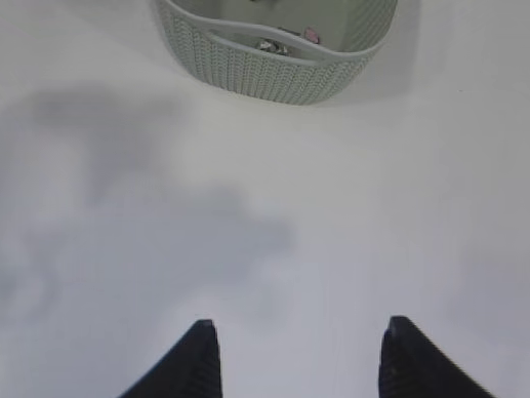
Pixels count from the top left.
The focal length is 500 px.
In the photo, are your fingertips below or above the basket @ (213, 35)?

below

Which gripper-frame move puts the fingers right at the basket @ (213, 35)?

4.5 cm to the left, 5.3 cm up, 21.6 cm forward

